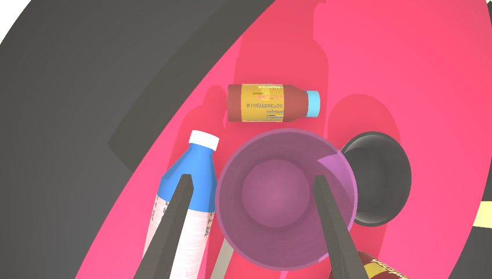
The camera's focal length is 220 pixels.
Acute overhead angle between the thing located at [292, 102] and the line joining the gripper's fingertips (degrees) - 0 deg
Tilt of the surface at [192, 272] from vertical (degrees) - 25 deg
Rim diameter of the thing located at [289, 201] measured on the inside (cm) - 9.4 centimetres
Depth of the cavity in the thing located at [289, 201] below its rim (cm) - 10.4 centimetres
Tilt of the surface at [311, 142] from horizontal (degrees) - 89 deg
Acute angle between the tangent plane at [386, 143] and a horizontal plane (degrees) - 80 deg
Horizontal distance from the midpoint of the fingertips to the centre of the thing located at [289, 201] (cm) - 2.7 centimetres
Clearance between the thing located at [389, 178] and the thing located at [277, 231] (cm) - 0.9 centimetres
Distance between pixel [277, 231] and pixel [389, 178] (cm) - 15.6 centimetres
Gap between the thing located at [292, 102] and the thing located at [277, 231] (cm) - 3.4 centimetres
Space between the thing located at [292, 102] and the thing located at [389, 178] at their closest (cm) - 4.4 centimetres
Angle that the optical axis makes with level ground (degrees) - 78 deg
